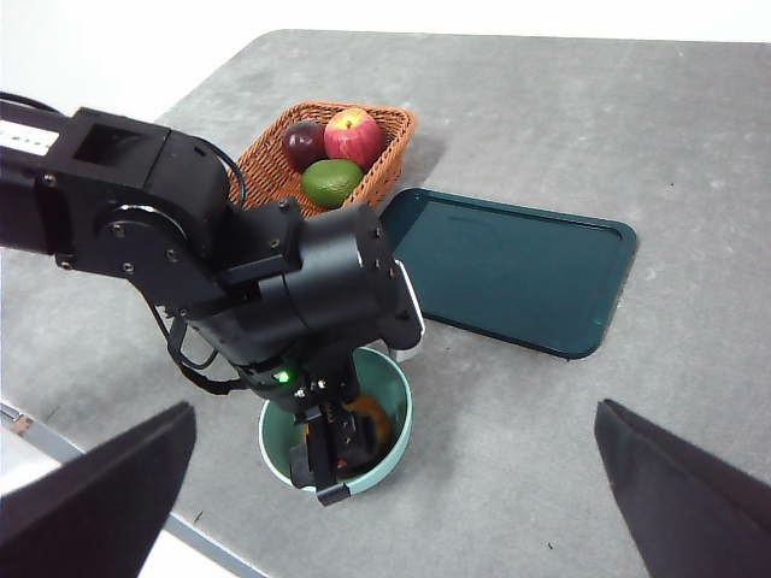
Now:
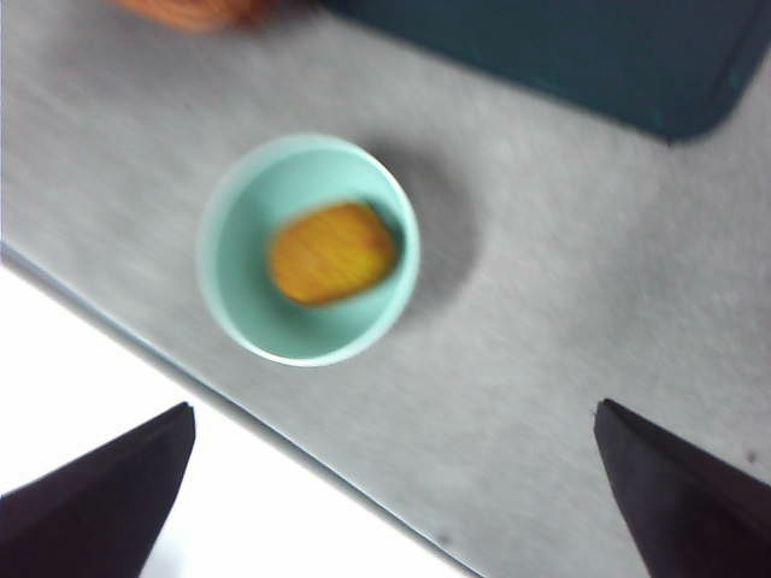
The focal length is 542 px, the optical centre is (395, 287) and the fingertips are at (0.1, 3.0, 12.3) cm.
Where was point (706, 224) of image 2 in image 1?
[599, 403]
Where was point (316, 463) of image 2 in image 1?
out of view
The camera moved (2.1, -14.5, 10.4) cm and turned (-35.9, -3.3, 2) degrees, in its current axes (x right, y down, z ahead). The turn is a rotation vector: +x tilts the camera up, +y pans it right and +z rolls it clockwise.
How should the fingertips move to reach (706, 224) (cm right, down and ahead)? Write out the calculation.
In image 1: (599, 403)
Lens distortion: small
With the camera's turn undone = (599, 403) rotated by (35.9, 3.3, -2) degrees = (651, 37)
Parallax in y = 37 - 224 = -187 px
Pixels from centre = 37 - 287 = -250 px
Depth = (focal length * move down - pixels from centre * move ahead) / parallax = (542 * (-14.5) - (-250) * 10.4) / (-187) = (-7859 - (-2600)) / (-187) = -5259 / (-187) = 28.1 cm
Right of the camera = (x - centre x) * depth / focal length = (706 - 395) * 28.1 / 542 = 16.1 cm
Down from the camera = (y - centre y) * depth / focal length = (224 - 287) * 28.1 / 542 = -3.3 cm
Offset = (right, down, depth) - fingertips = (16.1, -3.3, 28.1) - (0.1, 3.0, 12.3) = (16.0, -6.3, 15.8) cm
Would the fingertips close on that exact spot? no
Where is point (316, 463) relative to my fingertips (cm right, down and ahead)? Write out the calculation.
In image 1: out of view, so can't triangulate
Depth: about 33.0 cm
Right of the camera = (x - centre x) * depth / focal length = (316 - 395) * 33.0 / 542 = -4.8 cm
Down from the camera = (y - centre y) * depth / focal length = (463 - 287) * 33.0 / 542 = 10.7 cm
Offset = (right, down, depth) - fingertips = (-4.8, 10.7, 33.0) - (0.1, 3.0, 12.3) = (-4.9, 7.7, 20.7) cm
Would the fingertips close on that exact spot? no
